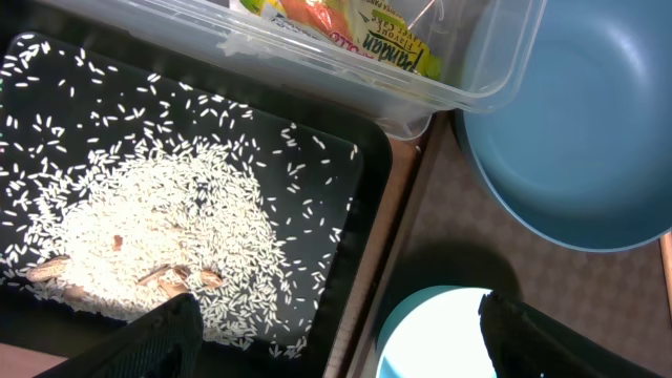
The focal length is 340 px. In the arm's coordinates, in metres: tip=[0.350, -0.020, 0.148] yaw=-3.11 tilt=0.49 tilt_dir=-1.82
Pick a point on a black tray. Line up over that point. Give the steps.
Black tray: pixel (40, 326)
Going straight down, the gripper lands at: (305, 239)
Offset right in the image ≈ -0.170 m
Offset up in the image ≈ -0.056 m
Image right, in the arm's axes = (cos(yaw), sin(yaw)) = (cos(-3.11), sin(-3.11)) = (-1.000, -0.032)
Image up, in the arm's axes = (-sin(yaw), cos(yaw)) = (0.032, -1.000)
Move = offset right * image right + offset up * image up = -0.170 * (-1.000, -0.032) + (-0.056) * (0.032, -1.000) = (0.168, 0.061) m
New position = tip + move = (0.350, -0.020) + (0.168, 0.061) = (0.518, 0.041) m
Distance to move = sqrt(0.168^2 + 0.061^2) = 0.179 m
Lined up already (within 0.02 m)? 0.179 >= 0.02, so no
